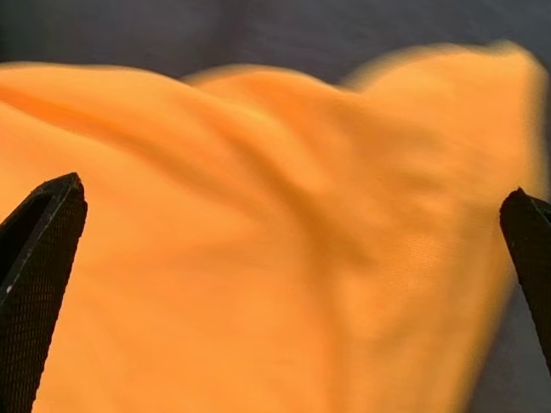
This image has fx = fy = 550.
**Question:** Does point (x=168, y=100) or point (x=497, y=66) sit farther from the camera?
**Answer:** point (x=168, y=100)

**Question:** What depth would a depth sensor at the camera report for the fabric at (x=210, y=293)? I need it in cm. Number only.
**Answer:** 15.4

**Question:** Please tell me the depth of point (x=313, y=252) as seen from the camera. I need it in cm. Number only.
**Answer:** 15.1

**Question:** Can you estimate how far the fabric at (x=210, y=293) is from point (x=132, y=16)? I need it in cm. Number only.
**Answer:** 9.1

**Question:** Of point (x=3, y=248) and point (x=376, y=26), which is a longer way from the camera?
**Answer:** point (x=376, y=26)

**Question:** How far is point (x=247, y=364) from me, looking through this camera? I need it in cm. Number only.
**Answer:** 15.7

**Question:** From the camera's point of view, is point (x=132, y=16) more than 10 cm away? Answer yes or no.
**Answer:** yes

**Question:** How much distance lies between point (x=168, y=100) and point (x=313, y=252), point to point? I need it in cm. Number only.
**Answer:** 6.2

